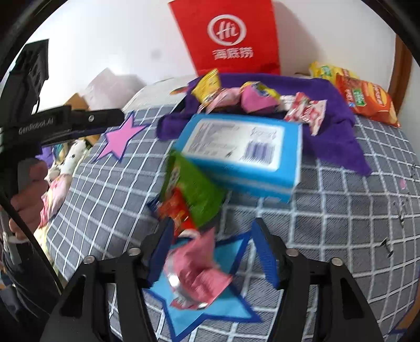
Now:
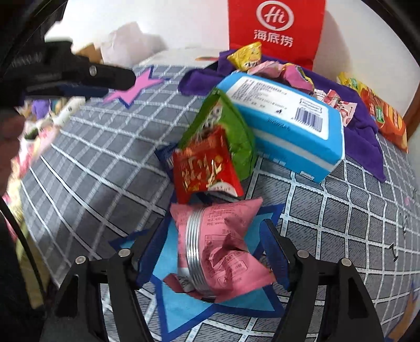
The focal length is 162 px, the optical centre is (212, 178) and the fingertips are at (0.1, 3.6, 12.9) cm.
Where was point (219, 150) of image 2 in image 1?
[181, 207]
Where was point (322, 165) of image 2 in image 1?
[282, 189]
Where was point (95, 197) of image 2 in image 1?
[111, 245]
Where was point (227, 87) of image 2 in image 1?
[184, 142]
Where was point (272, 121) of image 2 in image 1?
[223, 166]
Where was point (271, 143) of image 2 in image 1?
[231, 182]
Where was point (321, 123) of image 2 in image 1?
[271, 152]
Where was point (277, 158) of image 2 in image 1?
[243, 190]
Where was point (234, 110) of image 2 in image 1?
[188, 167]
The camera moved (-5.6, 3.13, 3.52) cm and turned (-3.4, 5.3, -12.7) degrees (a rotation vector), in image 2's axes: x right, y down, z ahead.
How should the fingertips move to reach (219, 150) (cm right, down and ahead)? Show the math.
Match in image 1: (181, 207)
Lens distortion: small
With the camera's turn undone = (181, 207) rotated by (3.4, -5.3, 12.7) degrees = (161, 189)
Shift in x = 161 - 219 = -58 px
Pixels from centre = 161 - 212 = -51 px
Depth = (focal length * move right - pixels from centre * move ahead) / shift = (162 * (-5.6) - (-51) * 3.52) / (-58) = (-907.2 - (-179.52)) / (-58) = -727.68 / (-58) = 12.5 cm
Right of the camera = (x - centre x) * depth / focal length = (219 - 212) * 12.5 / 162 = 0.5 cm
Down from the camera = (y - centre y) * depth / focal length = (150 - 178) * 12.5 / 162 = -2.2 cm
Offset = (right, down, depth) - fingertips = (0.5, -2.2, 12.5) - (0.1, 3.6, 12.9) = (0.4, -5.8, -0.4) cm
Between the fingers? no
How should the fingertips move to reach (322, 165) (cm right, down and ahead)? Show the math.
Match in image 1: (282, 189)
Lens distortion: too large to triangulate
Estimated depth ≈ 13.6 cm
Right of the camera ≈ 11.1 cm
Down from the camera ≈ -1.4 cm
Offset = (right, down, depth) - fingertips = (11.1, -1.4, 13.6) - (0.1, 3.6, 12.9) = (11.0, -5.0, 0.7) cm
Between the fingers? no
